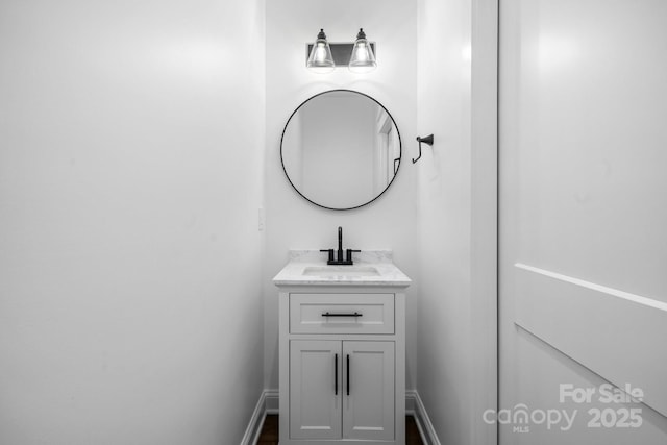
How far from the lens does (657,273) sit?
1.86 ft

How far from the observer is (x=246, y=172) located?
5.08 ft

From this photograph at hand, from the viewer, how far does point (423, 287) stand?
72.8 inches

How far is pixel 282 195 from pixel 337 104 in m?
0.63

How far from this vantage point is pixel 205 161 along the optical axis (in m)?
1.06

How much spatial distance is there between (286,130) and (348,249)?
2.60ft

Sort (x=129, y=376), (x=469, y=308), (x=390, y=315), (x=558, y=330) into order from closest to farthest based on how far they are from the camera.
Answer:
(x=129, y=376), (x=558, y=330), (x=469, y=308), (x=390, y=315)

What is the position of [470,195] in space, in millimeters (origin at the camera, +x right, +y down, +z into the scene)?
(458, -91, 1112)

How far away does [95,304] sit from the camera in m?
0.57

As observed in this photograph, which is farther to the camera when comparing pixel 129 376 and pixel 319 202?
pixel 319 202

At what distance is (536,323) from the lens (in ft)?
2.93

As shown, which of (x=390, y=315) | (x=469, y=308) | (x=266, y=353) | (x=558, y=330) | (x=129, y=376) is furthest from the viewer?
(x=266, y=353)

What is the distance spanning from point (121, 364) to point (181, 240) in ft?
1.13

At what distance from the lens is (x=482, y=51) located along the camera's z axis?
42.9 inches

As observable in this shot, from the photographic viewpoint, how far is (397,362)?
1477 mm

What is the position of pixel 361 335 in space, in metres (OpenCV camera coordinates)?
(0.12, 0.50, 1.49)

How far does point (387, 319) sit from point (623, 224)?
3.28 feet

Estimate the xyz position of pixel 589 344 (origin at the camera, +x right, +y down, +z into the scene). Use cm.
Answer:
(54, 26, 71)

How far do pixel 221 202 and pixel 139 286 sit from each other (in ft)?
1.78

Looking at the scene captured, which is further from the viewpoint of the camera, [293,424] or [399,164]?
[399,164]

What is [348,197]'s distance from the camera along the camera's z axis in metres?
1.98

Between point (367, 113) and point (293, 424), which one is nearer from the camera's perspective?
point (293, 424)

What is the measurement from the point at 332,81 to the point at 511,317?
1.57 meters
